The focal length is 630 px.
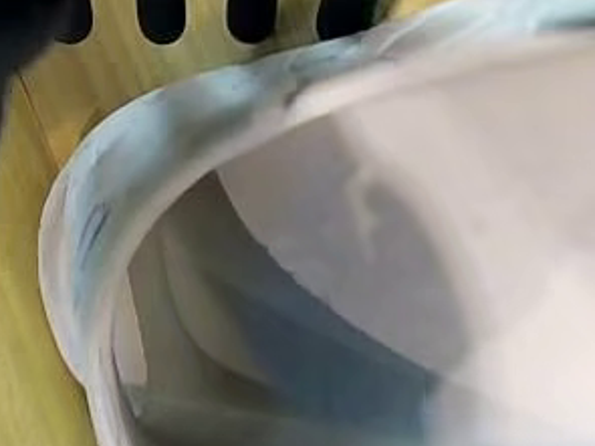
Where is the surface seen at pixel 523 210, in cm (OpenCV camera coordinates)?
(3.9, -0.3, 12.7)

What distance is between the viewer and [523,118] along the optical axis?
0.119 metres

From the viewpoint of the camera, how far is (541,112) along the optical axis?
0.119 meters

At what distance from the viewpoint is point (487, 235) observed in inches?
5.03

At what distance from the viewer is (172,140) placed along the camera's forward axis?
4.35 inches

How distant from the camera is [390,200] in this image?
0.402ft

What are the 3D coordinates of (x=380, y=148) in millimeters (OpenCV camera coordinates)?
(15, -14, 121)

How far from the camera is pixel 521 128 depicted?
0.393 ft

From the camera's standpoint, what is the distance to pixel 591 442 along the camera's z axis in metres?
0.135

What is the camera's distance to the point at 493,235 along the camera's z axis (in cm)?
12.8

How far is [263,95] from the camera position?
0.119 metres
